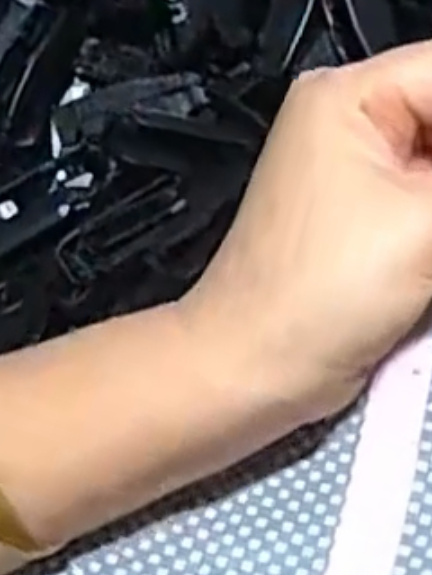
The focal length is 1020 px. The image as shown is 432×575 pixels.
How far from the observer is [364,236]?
22.9 centimetres

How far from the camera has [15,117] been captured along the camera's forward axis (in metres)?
0.347

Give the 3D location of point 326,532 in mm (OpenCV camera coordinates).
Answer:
(33, 74, 306)

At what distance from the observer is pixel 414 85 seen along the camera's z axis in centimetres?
24.1

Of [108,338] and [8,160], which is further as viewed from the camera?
[8,160]

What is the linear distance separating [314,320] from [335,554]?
10.3 centimetres

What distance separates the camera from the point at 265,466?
31.9 centimetres

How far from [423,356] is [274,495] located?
0.067m

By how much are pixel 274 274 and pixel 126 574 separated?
12.3 centimetres

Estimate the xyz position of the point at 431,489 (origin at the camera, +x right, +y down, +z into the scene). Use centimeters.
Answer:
(6.6, 6.2, 30.9)

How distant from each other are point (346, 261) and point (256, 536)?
4.51 inches

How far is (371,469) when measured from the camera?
314 millimetres

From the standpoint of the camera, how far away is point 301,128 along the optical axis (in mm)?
242

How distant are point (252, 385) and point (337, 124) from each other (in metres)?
0.064

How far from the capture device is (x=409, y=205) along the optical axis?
9.04 inches

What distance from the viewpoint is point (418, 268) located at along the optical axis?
0.762ft

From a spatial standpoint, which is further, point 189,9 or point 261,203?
point 189,9

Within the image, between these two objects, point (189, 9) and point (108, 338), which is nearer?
point (108, 338)

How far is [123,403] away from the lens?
248 mm

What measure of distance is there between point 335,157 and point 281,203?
0.054 ft

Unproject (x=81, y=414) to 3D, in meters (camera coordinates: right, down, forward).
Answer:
(-0.032, 0.031, 0.250)
